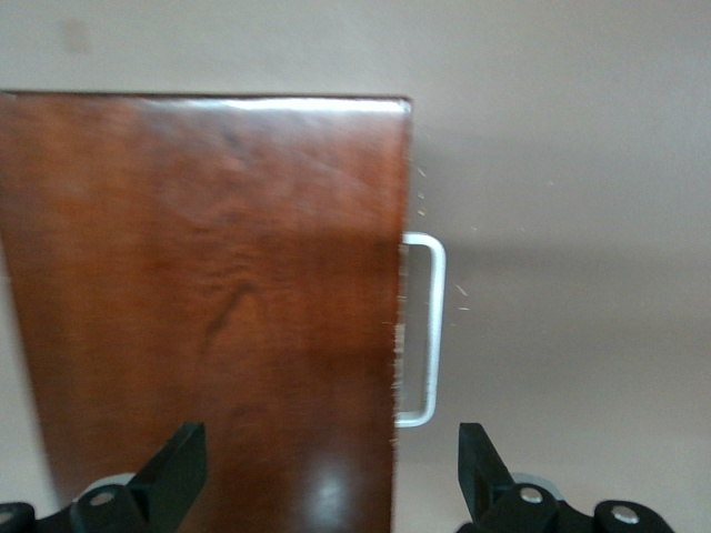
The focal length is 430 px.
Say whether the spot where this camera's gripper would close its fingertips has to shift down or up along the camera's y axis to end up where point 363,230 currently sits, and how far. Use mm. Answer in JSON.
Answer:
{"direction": "up", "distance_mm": 88}

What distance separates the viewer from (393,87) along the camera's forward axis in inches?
17.31

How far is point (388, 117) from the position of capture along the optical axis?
0.25 meters

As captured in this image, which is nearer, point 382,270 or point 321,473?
point 382,270

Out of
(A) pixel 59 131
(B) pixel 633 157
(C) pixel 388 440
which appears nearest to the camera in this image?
(A) pixel 59 131

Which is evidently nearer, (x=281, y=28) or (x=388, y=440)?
(x=388, y=440)

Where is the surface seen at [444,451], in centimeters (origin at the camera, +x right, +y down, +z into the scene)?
(11.2, 23.4, 55.7)

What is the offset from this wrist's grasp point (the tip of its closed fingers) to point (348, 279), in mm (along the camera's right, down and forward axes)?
(4, -57, 111)

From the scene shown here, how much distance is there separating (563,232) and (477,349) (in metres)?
0.17

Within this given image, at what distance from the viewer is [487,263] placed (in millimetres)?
489

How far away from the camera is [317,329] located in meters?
0.28

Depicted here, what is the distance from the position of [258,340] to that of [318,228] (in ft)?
0.28

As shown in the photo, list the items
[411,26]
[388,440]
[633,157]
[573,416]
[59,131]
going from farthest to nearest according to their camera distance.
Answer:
[573,416]
[633,157]
[411,26]
[388,440]
[59,131]

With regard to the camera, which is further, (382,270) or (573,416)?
(573,416)

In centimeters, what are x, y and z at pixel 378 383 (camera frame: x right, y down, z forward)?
(1.3, 7.7, 29.5)

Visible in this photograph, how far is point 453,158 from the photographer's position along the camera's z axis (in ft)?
1.50

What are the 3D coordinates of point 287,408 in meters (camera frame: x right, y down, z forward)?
(-0.050, 0.096, 0.300)

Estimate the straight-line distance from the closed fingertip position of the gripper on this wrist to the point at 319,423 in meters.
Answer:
0.15

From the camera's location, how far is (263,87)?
0.44m

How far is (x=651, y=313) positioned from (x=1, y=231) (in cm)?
62.2

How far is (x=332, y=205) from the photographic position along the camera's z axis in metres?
0.26

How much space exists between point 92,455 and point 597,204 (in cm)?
52.6

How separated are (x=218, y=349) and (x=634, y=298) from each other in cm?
46.8

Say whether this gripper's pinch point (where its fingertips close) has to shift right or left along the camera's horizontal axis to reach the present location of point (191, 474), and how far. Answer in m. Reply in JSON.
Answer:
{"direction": "left", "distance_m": 0.044}

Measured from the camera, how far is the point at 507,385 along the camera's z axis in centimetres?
53.1

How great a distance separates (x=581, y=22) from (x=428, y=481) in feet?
1.84

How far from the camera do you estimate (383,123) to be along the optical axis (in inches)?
9.87
